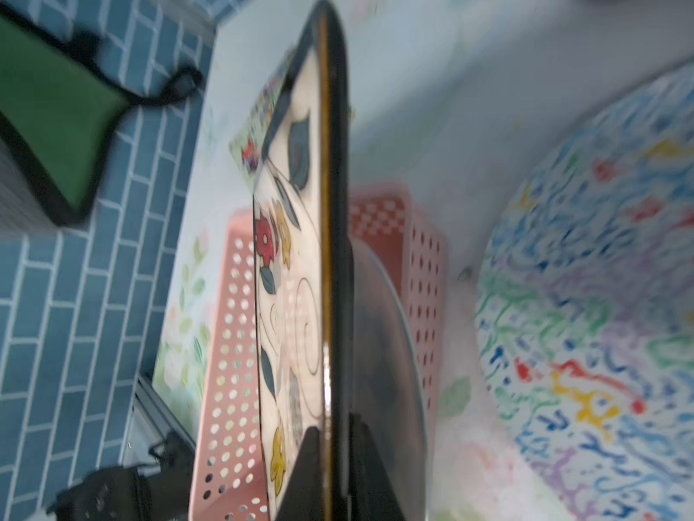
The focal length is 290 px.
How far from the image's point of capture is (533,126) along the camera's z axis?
0.708 ft

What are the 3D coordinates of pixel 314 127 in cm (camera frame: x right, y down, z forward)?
(-0.8, -3.0, 7.2)

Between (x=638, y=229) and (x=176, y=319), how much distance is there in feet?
2.042

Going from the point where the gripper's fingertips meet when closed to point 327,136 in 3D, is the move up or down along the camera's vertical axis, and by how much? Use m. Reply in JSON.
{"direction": "up", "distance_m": 0.079}

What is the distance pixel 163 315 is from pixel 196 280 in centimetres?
20.5

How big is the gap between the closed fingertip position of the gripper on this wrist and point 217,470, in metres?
0.268

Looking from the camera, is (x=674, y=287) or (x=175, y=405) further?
(x=175, y=405)

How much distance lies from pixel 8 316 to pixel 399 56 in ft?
2.241

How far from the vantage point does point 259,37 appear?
484 mm

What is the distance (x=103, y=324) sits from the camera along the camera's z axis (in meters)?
0.544

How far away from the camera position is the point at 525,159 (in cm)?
21.6

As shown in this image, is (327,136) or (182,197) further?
(182,197)

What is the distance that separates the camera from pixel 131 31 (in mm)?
535

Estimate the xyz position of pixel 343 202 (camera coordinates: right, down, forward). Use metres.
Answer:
(-0.001, -0.012, 0.066)

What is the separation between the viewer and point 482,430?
0.205m

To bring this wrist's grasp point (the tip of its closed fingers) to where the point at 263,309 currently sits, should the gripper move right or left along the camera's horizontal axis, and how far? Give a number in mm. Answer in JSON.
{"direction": "left", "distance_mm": 43}

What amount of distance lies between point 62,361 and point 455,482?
67.5 cm

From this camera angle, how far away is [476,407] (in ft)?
0.686

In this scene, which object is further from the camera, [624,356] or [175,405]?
[175,405]

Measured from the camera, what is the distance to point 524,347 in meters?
0.195

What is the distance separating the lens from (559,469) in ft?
0.576

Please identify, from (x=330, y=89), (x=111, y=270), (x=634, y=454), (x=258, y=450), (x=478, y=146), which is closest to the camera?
(x=330, y=89)

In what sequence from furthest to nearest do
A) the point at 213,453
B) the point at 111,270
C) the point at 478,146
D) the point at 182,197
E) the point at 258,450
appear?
the point at 182,197
the point at 111,270
the point at 258,450
the point at 213,453
the point at 478,146

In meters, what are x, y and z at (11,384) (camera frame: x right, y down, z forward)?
(-0.572, 0.195, 0.454)

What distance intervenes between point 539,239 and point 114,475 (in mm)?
512

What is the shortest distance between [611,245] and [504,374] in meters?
0.094

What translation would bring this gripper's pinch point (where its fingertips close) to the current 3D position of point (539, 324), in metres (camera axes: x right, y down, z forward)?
(0.126, -0.015, 0.099)
